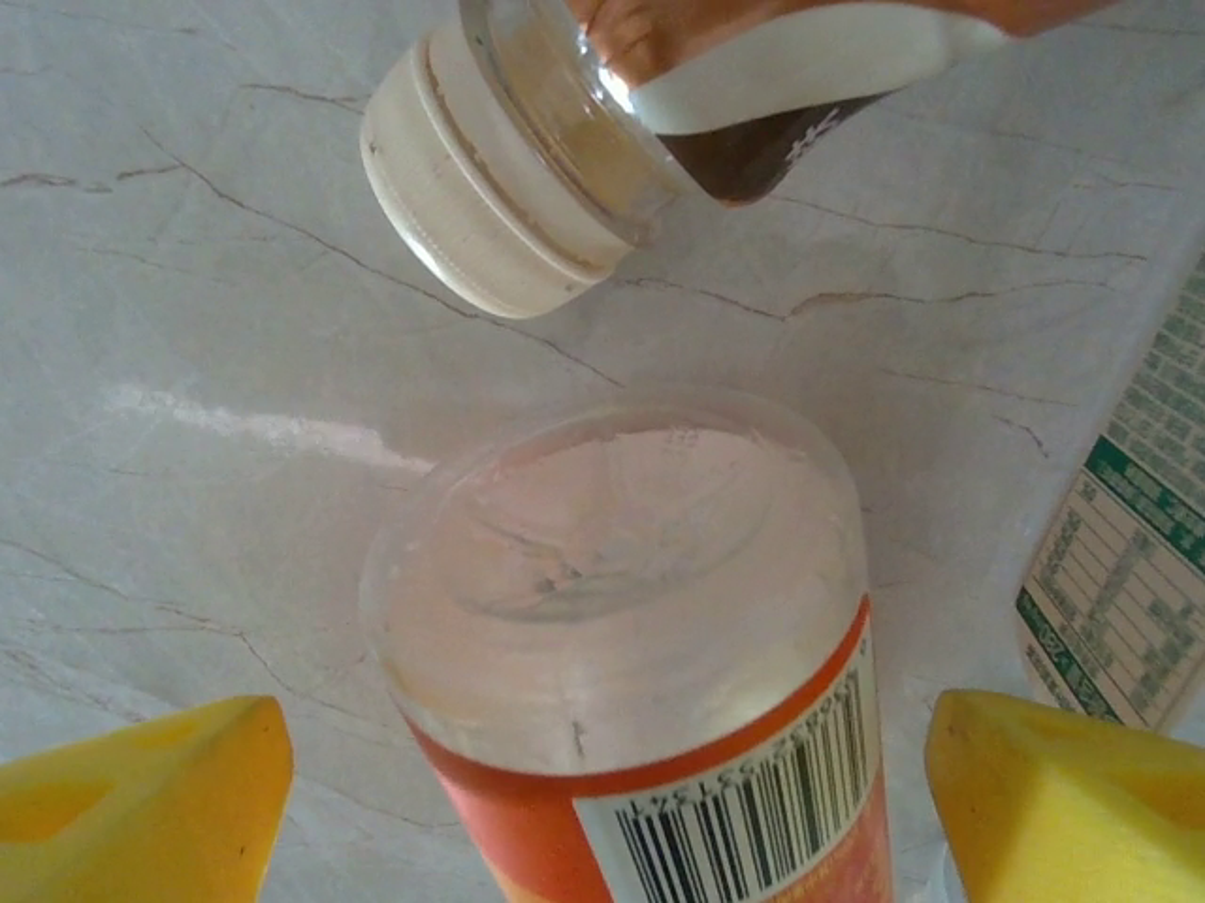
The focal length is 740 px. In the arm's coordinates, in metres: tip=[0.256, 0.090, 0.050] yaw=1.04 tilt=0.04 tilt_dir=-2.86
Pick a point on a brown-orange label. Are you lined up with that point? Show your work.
Brown-orange label: at (767, 813)
Spot straight below the gripper: (605, 732)
Gap right in the image ≈ 0.017 m
Gap up in the image ≈ 0.007 m, ignoring height (the point only appears below the landing spot because of the viewpoint)
Image right, in the arm's axes = (cos(yaw), sin(yaw)) = (cos(1.04), sin(1.04)) = (0.506, 0.862)
Image up, in the arm's axes = (-sin(yaw), cos(yaw)) = (-0.862, 0.506)
Move = gap right * image right + gap up * image up = 0.017 * (0.506, 0.862) + 0.007 * (-0.862, 0.506) = (0.003, 0.018) m
New position = tip + move = (0.256, 0.090) + (0.003, 0.018) = (0.259, 0.108) m
Distance to move = sqrt(0.003^2 + 0.018^2) = 0.018 m
Lined up (within 0.02 m)? 0.018 < 0.02, so yes
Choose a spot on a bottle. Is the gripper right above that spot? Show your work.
Bottle: at (674, 601)
Spot straight below the gripper: (605, 732)
Gap right in the image ≈ 0.007 m
Gap up in the image ≈ 0.026 m
Image right, in the arm's axes = (cos(yaw), sin(yaw)) = (cos(1.04), sin(1.04)) = (0.506, 0.862)
Image up, in the arm's axes = (-sin(yaw), cos(yaw)) = (-0.862, 0.506)
Move = gap right * image right + gap up * image up = 0.007 * (0.506, 0.862) + 0.026 * (-0.862, 0.506) = (-0.019, 0.019) m
New position = tip + move = (0.256, 0.090) + (-0.019, 0.019) = (0.237, 0.109) m
Distance to move = sqrt((-0.019)^2 + 0.019^2) = 0.027 m
Lined up (within 0.02 m)? 0.027 >= 0.02, so no
